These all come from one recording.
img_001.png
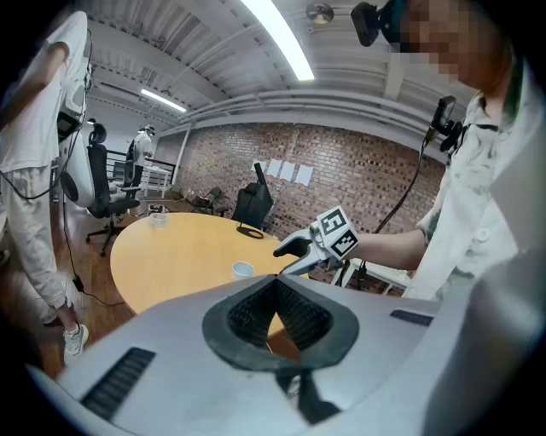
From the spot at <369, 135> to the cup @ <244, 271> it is 2.1 meters.
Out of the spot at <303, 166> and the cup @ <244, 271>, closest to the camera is the cup @ <244, 271>.
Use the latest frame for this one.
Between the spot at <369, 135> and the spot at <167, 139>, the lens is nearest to the spot at <369, 135>.
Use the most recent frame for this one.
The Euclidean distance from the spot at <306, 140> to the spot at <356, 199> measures 1.1 meters.
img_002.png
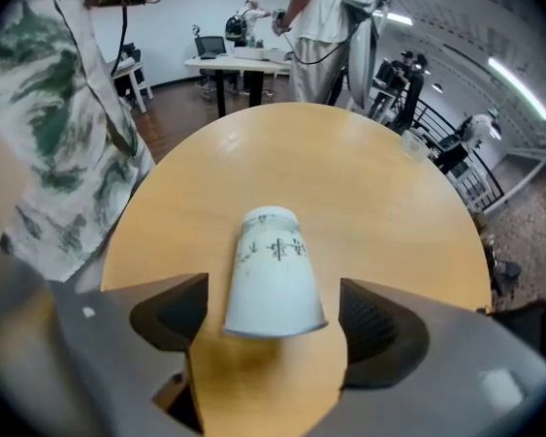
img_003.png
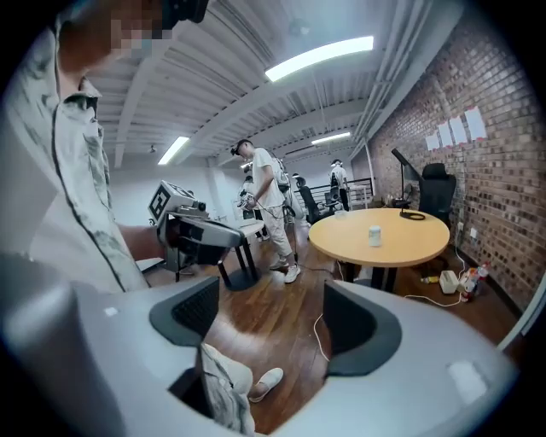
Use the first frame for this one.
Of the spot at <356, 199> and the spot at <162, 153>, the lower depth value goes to the spot at <356, 199>.
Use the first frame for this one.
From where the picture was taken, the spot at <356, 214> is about 1.5 meters away.
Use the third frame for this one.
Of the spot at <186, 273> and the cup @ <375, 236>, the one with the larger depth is the spot at <186, 273>.
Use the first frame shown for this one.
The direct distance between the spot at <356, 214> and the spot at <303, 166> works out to 1.0 meters.
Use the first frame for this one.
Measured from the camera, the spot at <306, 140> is 1.8 meters away.
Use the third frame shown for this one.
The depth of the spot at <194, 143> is 2.4 meters.
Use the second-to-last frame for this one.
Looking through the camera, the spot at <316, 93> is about 0.6 meters away.
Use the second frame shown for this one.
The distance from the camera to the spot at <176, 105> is 1.7 meters.
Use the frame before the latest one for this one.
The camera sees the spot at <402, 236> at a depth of 0.2 meters.
